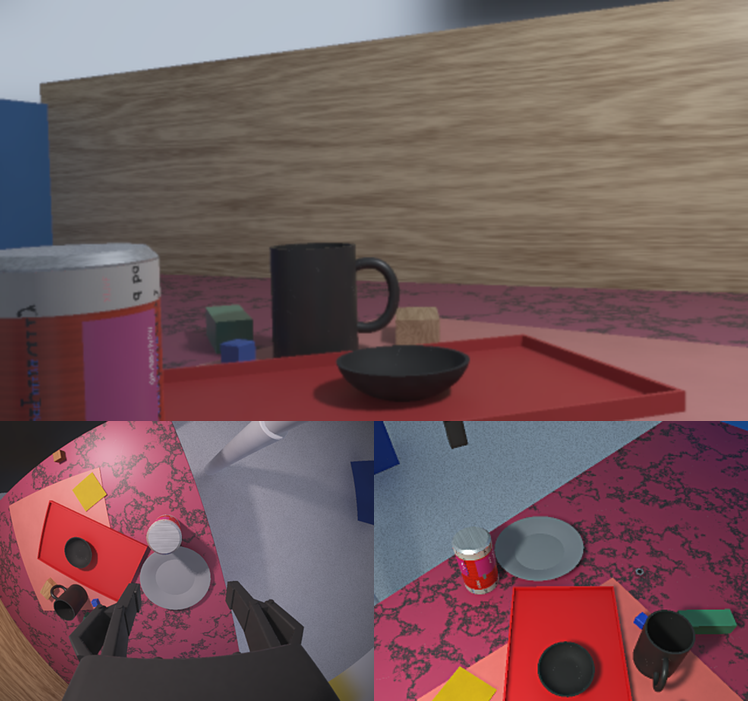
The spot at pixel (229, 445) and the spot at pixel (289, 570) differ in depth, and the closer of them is the spot at pixel (229, 445).
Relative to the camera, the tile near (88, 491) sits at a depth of 39 cm.
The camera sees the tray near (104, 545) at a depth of 44 cm.
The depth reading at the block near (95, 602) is 48 cm.
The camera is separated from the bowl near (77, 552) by 44 cm.
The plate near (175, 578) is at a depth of 49 cm.
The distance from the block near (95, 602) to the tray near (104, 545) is 18 cm.
